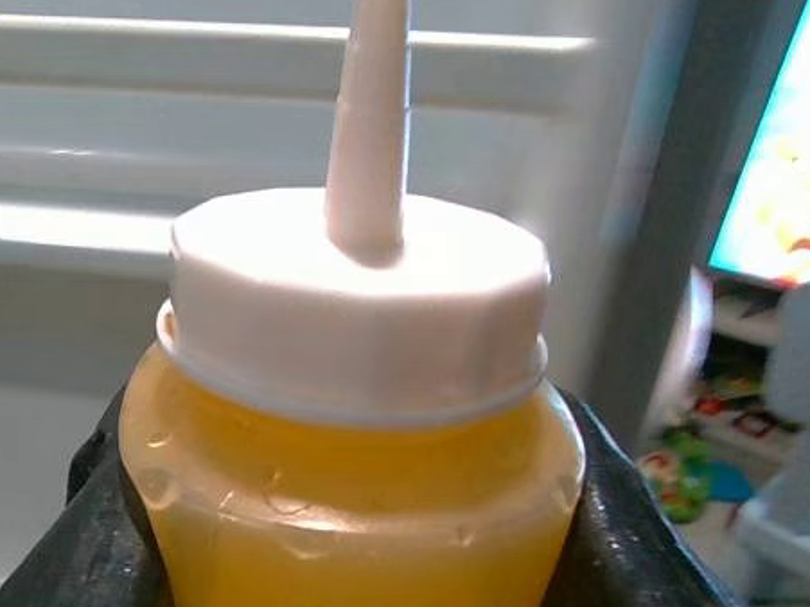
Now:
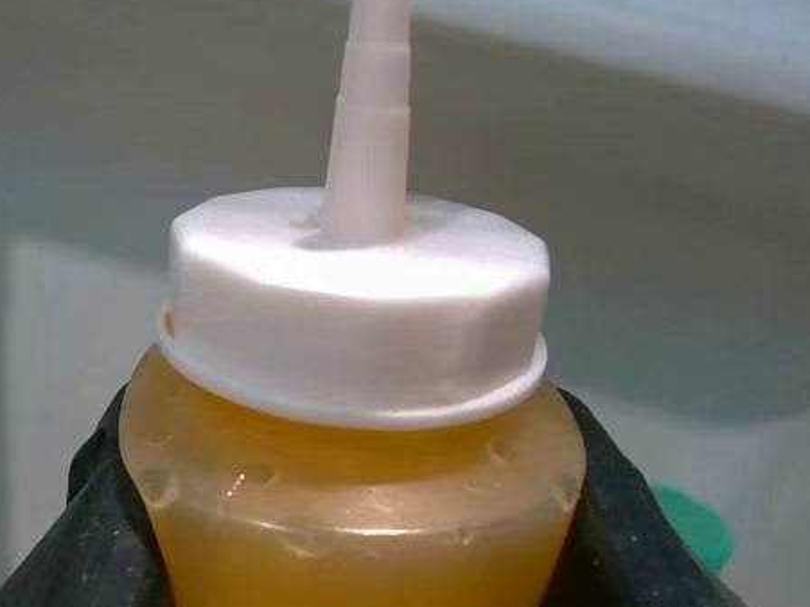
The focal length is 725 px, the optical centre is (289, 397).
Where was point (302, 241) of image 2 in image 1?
moved
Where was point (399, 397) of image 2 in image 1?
moved
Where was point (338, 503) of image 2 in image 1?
moved
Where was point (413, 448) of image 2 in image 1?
moved
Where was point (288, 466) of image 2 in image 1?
moved
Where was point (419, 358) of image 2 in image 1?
moved
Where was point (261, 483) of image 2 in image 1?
moved
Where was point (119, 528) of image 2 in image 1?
on the gripper
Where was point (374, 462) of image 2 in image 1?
moved
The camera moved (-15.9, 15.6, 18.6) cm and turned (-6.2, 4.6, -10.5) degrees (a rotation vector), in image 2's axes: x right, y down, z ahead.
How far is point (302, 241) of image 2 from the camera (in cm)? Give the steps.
In image 1: it moved, so can't triangulate
Depth ≈ 6.1 cm
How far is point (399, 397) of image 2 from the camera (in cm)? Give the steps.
In image 1: it moved, so can't triangulate
Depth ≈ 5.7 cm
